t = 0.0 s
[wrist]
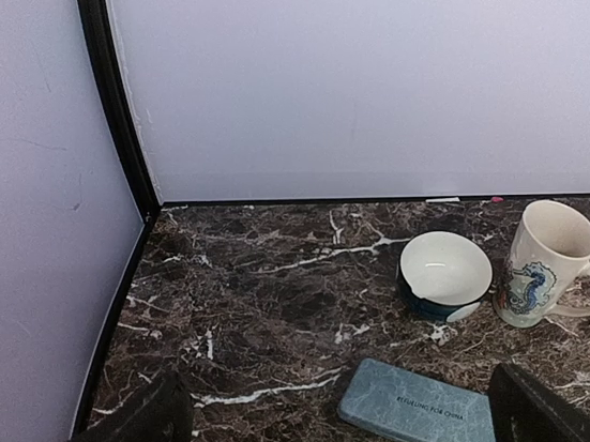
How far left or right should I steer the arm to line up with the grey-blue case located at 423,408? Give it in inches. right: 3.2
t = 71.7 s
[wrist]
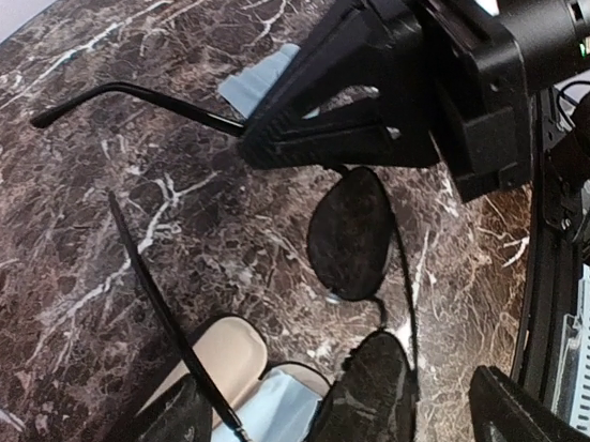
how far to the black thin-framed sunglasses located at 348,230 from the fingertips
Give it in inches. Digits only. 3.0
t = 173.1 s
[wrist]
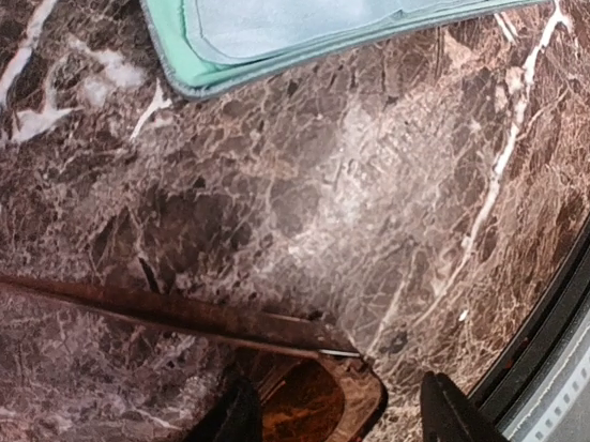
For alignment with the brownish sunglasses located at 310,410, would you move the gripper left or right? left
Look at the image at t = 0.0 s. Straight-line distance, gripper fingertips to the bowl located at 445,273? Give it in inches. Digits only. 14.0
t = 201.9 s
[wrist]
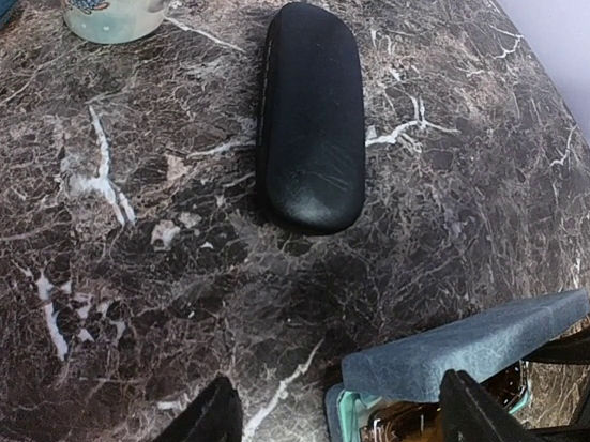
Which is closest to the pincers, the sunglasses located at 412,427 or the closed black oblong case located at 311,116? sunglasses
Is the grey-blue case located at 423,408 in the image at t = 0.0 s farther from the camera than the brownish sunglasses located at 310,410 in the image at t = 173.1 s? yes
